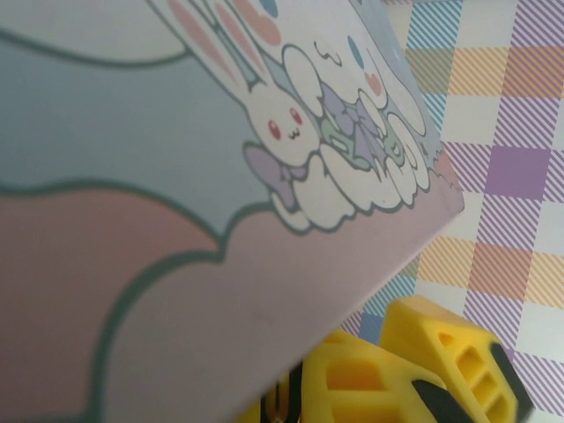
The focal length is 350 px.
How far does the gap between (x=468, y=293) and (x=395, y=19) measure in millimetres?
549

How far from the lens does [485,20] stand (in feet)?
2.067

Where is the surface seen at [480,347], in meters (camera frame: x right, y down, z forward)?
(0.071, 0.047, 0.120)

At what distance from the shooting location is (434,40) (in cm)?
66.1

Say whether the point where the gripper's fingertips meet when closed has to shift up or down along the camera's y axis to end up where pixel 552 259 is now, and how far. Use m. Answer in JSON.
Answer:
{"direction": "down", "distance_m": 0.044}

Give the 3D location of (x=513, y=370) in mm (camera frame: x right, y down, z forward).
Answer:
(87, 58, 126)

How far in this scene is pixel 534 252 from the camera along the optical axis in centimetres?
59.0

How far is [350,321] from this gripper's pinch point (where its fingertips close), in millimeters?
649

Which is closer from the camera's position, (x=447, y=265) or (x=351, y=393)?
(x=351, y=393)

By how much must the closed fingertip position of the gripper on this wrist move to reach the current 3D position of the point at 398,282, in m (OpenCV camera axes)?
(0.236, 0.100, 0.577)

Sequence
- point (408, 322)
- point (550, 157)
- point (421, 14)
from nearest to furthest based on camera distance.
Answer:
point (408, 322) < point (550, 157) < point (421, 14)

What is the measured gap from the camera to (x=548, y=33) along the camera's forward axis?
0.594 meters

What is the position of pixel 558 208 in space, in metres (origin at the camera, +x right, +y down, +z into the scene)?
(0.476, -0.007, 0.579)

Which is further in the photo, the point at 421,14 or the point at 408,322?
the point at 421,14

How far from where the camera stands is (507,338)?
60.1 centimetres

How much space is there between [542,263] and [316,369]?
0.685m

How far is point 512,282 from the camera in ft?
1.970

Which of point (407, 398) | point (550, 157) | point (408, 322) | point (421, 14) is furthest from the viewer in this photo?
point (421, 14)

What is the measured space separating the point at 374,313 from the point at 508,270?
0.248 meters

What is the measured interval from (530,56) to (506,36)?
0.057 m

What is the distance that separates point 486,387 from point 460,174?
59.5cm

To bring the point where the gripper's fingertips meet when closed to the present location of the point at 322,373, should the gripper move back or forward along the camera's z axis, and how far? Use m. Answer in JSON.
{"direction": "back", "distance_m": 0.025}

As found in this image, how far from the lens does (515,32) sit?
0.612 meters

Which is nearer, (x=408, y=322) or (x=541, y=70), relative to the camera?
(x=408, y=322)

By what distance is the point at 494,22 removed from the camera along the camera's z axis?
624 mm

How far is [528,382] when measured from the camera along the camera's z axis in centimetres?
58.8
